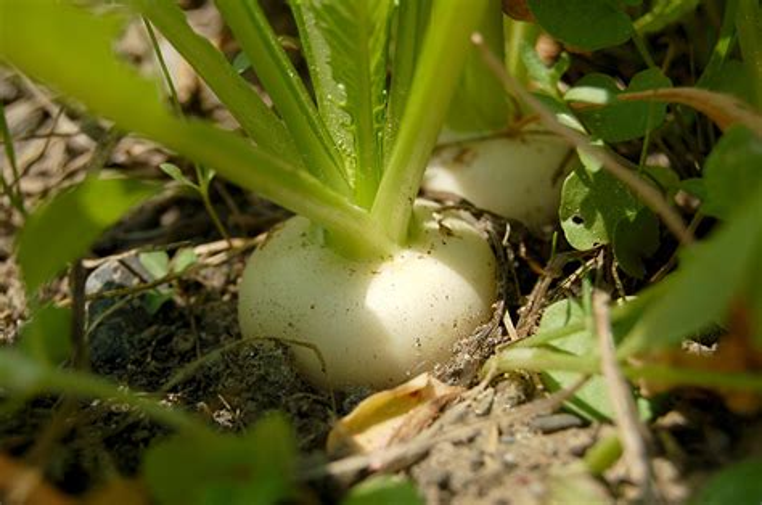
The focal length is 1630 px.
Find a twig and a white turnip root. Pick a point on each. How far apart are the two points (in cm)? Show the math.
Twig: pixel (433, 438), depth: about 40.5 cm
White turnip root: pixel (368, 298), depth: about 44.5 cm
Offset across the image: about 3.7 cm
Depth offset = 44.5 - 40.5 = 4.0 cm
Straight-line distance = sqrt(offset across the image^2 + depth offset^2) = sqrt(3.7^2 + 4.0^2) = 5.4 cm
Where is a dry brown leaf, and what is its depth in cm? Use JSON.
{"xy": [391, 415], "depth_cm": 42.4}
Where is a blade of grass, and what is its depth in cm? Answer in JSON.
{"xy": [179, 111], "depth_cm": 46.3}
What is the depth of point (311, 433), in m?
0.424
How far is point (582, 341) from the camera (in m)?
0.414
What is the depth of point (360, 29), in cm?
41.5
